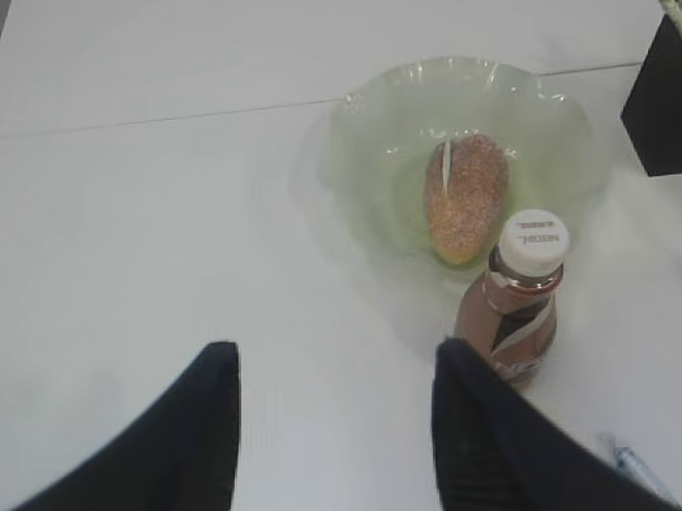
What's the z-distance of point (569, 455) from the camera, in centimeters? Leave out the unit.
8.3
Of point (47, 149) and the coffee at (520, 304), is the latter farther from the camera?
no
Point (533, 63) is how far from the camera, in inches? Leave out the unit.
24.2
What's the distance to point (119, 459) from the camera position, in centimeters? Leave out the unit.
8.0
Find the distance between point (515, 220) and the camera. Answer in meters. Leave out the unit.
0.323
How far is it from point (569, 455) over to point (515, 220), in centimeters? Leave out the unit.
25.0
